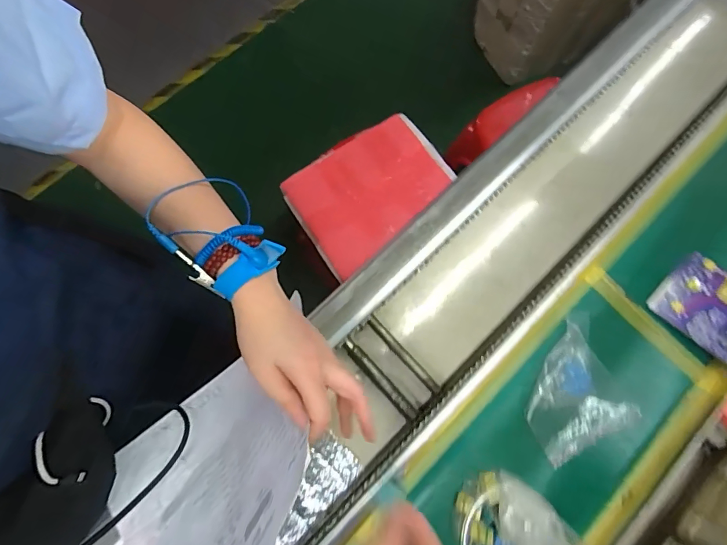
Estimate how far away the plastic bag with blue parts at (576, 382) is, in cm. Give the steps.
Opposite edges: (566, 320), (628, 429)
True size ≈ 13.7 cm
Apparent size = √((628 - 566)² + (429 - 320)²) = 125 px
Focal length ≈ 410 px
Depth = focal length × true size / apparent size = 410 × 13.7 / 125 = 44.9 cm
